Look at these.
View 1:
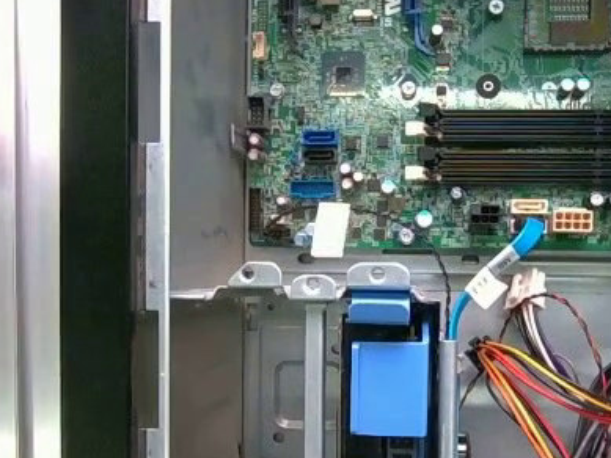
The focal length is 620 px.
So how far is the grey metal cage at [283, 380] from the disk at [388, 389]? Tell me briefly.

Somewhere around 16.9 centimeters.

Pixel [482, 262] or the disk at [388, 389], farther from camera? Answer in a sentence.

Pixel [482, 262] is the farther one.

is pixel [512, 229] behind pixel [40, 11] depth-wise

no

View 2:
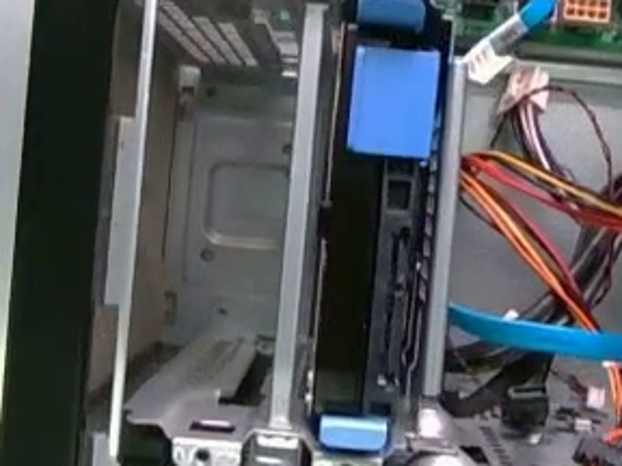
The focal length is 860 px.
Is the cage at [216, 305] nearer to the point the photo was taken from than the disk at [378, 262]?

no

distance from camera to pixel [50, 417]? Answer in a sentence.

Its depth is about 20.1 centimeters.

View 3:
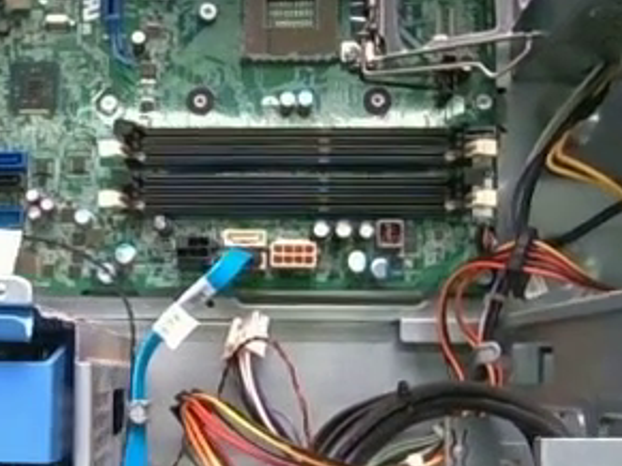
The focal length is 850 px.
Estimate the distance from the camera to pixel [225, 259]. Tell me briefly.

Depth: 30.9 centimeters.

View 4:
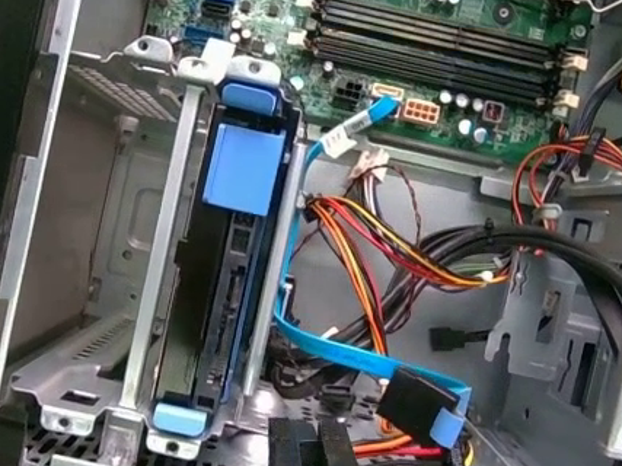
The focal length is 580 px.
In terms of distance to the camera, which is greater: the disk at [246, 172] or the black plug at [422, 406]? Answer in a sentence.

The disk is farther.

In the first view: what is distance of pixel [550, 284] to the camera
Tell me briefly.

Close to 30.1 centimeters.

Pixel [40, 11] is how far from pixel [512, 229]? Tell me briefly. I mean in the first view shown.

28.3 centimeters

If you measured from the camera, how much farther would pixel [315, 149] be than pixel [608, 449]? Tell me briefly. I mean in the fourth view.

Something like 8.6 centimeters.

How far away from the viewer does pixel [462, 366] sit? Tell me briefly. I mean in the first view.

Roughly 30.4 centimeters from the viewpoint.

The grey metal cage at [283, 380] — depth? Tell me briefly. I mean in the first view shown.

Looks like 32.7 centimeters.

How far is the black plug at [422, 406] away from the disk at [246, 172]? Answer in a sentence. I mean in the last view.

I get 8.8 centimeters.

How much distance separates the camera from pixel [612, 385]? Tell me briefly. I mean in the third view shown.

About 25.2 centimeters.

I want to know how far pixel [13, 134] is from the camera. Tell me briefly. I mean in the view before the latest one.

Depth: 35.7 centimeters.

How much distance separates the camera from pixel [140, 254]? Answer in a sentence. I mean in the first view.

It's roughly 16.9 centimeters from the lens.

